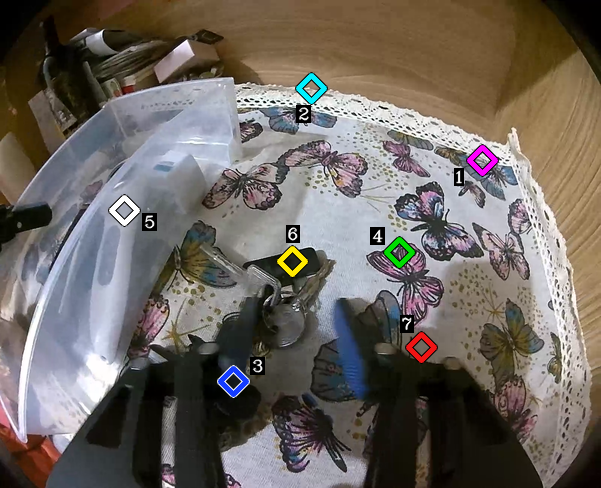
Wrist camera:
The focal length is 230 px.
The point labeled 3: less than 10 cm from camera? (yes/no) yes
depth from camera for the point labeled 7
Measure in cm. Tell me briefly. Approximately 10.8 cm.
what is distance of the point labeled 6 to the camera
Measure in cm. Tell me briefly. Somewhere near 13.3 cm.
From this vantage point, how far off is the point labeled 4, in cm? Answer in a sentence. It's 14.2 cm away.
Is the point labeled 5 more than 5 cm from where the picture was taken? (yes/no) yes
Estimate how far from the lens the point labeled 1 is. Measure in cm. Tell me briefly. 19.2 cm.
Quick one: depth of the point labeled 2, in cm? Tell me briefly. 28.2 cm from the camera.
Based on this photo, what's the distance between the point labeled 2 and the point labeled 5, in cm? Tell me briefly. Roughly 29.8 cm in a straight line.
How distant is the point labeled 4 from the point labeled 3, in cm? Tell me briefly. Straight line: 12.4 cm.
